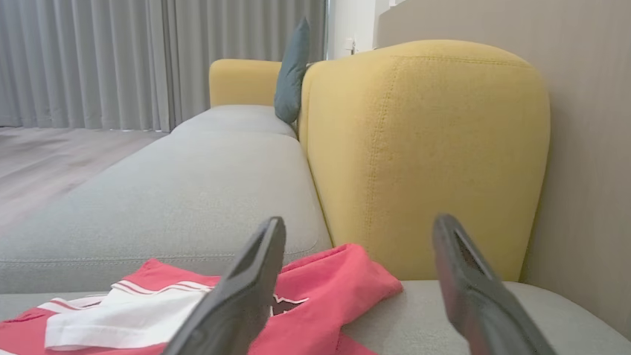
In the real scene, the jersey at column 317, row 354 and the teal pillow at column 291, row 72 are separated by 1.647 m, point to point.
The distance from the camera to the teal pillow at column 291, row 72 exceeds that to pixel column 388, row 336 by 1.450 m.
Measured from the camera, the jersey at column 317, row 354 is 0.270 m away.
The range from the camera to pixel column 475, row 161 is 0.511 m.
